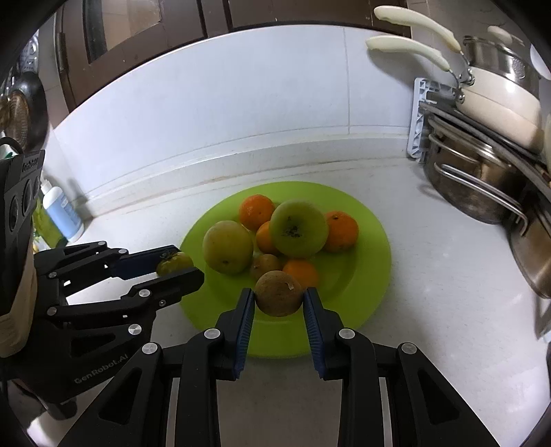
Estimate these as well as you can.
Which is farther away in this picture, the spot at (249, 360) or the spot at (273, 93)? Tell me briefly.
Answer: The spot at (273, 93) is further.
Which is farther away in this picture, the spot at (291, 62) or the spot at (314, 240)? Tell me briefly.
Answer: The spot at (291, 62) is further.
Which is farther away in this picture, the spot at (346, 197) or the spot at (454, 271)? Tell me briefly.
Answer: The spot at (346, 197) is further.
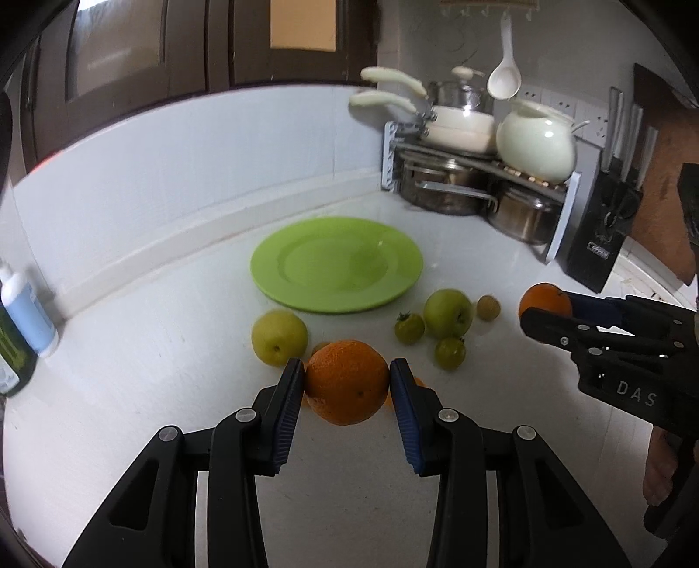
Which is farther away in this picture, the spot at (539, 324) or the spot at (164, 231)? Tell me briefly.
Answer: The spot at (164, 231) is further.
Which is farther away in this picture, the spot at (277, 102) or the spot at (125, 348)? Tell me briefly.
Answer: The spot at (277, 102) is further.
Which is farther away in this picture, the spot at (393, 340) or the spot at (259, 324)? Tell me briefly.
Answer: The spot at (393, 340) is further.
